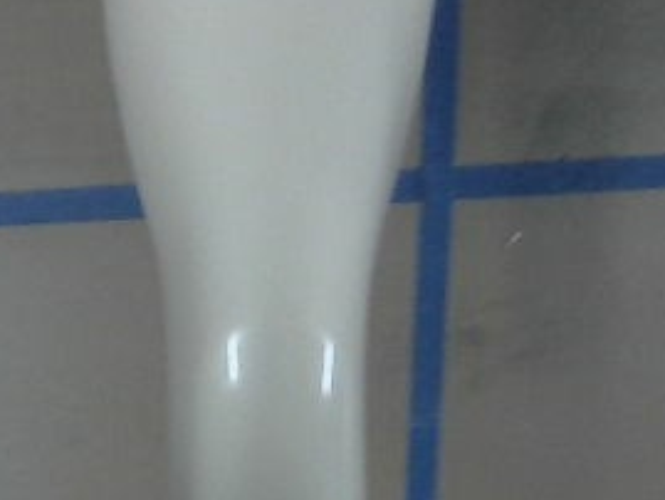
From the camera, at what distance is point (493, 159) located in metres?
0.338

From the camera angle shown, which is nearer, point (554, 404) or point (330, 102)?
point (330, 102)

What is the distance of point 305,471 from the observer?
122 mm

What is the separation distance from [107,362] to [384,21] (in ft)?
0.742

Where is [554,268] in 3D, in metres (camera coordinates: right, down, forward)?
(0.065, 0.006, 0.351)

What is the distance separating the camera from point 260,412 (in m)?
0.122

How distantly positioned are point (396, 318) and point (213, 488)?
0.226 m

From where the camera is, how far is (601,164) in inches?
13.57

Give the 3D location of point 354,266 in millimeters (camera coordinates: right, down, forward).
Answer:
(2, 2, 127)

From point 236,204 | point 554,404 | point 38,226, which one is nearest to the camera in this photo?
point 236,204

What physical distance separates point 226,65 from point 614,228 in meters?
0.250

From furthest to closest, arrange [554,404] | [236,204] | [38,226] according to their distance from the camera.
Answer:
[554,404] → [38,226] → [236,204]

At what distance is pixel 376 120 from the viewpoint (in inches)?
4.98

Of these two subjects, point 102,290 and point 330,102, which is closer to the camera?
point 330,102

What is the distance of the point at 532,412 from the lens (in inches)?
14.25

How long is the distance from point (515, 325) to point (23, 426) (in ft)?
0.495

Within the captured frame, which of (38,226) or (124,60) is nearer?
(124,60)

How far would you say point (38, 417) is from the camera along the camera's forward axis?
0.331 metres

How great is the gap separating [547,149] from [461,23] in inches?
1.78

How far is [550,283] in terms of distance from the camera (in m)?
0.352

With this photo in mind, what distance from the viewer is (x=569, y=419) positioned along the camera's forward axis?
0.365 m

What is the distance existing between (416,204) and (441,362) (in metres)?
0.050

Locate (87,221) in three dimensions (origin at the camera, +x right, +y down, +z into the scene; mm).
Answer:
(-69, -8, 319)
